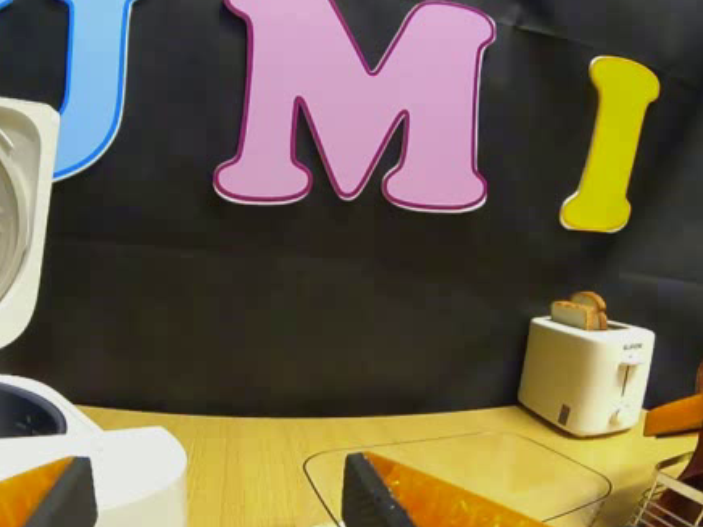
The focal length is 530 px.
### What's the z-distance of the spot at pixel column 660, row 319 from the camera?
A. 1.271 meters B. 0.762 meters C. 2.121 meters D. 3.538 meters
B

### From this vantage point, how far off is the spot at pixel column 281, row 176?
A. 1.094 meters B. 2.051 meters C. 0.311 meters D. 0.583 meters
D

### In three-dimensional space, how far apart are the spot at pixel column 210, row 236 and the spot at pixel column 155, row 461?
A. 0.097 meters B. 0.205 meters C. 0.046 meters D. 0.431 meters
D

### The spot at pixel column 536, row 66 and the spot at pixel column 155, row 461: which of them is farther from the lens?
A. the spot at pixel column 536, row 66 B. the spot at pixel column 155, row 461
A

